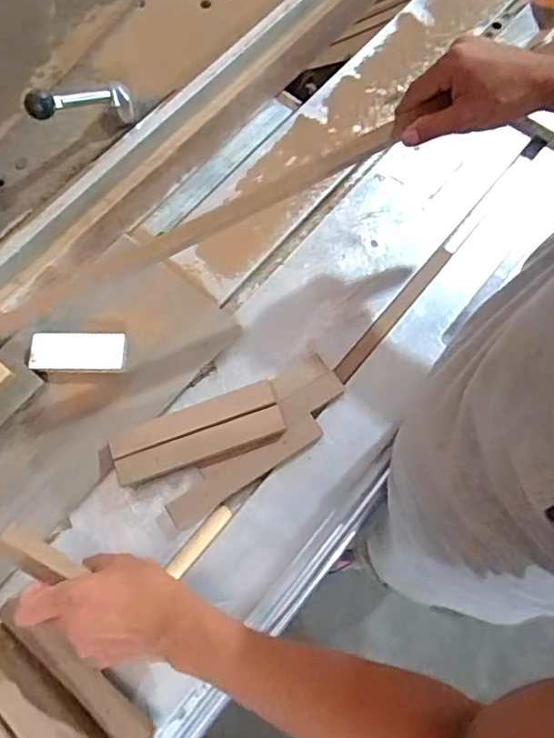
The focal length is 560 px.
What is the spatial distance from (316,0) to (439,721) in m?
0.749

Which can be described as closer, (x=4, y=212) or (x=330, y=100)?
(x=4, y=212)

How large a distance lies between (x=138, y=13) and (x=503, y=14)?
19.55 inches

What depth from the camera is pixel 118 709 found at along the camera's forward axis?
50.3cm

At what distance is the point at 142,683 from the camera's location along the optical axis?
535mm

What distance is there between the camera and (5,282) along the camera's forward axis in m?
0.569

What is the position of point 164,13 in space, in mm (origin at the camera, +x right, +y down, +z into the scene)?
(-147, -465, 715)

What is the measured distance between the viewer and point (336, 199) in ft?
2.280

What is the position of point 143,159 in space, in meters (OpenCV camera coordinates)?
(-0.150, -0.235, 0.619)

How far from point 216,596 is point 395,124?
0.472 m

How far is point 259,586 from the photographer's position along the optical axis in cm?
55.1

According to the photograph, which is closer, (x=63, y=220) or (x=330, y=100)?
(x=63, y=220)

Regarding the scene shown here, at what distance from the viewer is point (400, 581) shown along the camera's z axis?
609 mm

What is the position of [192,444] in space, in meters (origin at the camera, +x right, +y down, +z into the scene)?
(-0.085, 0.076, 0.568)

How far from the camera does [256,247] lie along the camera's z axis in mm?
664

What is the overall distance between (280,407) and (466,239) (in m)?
0.311

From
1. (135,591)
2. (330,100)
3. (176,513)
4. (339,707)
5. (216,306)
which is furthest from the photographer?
(330,100)

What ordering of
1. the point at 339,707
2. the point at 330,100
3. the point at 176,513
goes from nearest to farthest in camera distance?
the point at 339,707 < the point at 176,513 < the point at 330,100

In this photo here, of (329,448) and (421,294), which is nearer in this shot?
(329,448)

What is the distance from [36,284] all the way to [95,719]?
41.3cm

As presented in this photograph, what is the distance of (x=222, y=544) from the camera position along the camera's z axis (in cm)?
56.2

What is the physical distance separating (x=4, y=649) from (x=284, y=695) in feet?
0.873

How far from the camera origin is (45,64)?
740 mm
